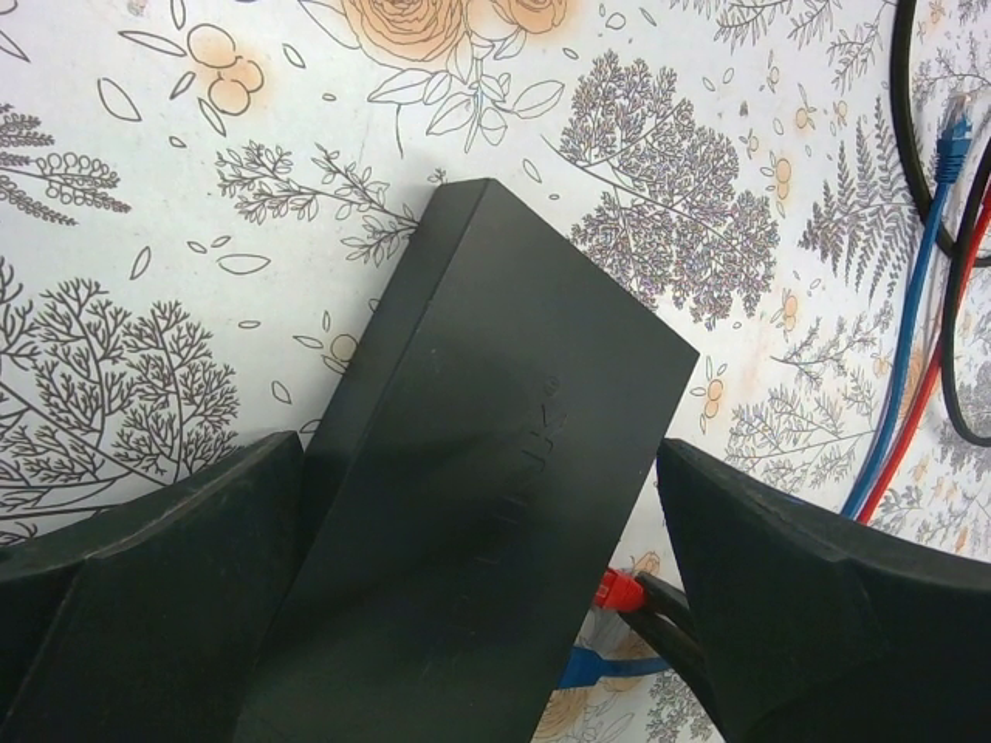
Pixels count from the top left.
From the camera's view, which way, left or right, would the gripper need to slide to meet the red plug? right
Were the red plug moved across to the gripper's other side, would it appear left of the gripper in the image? yes
